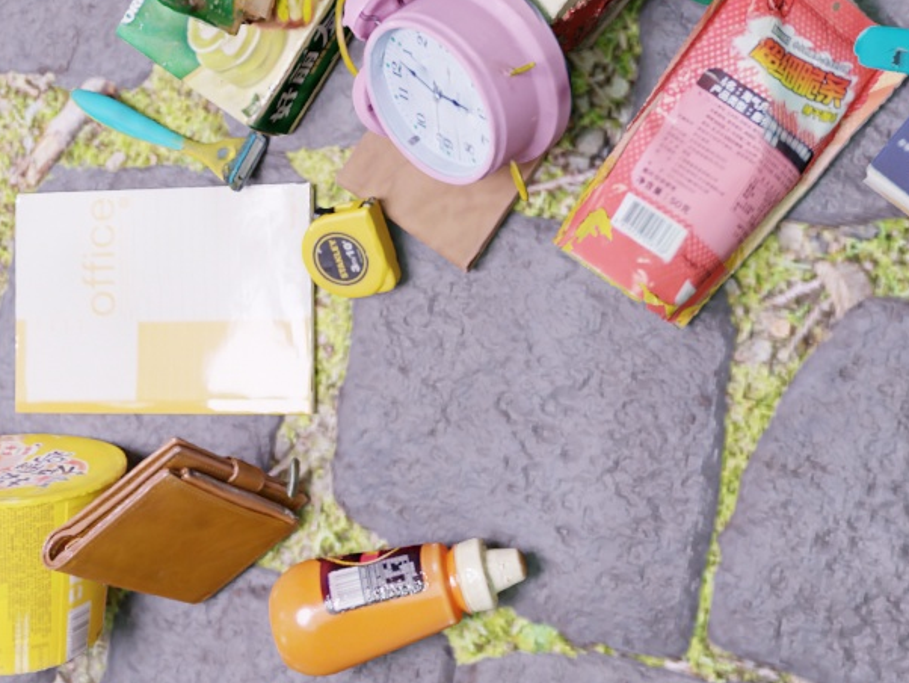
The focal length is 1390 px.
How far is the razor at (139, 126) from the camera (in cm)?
88.4
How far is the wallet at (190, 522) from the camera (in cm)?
80.8
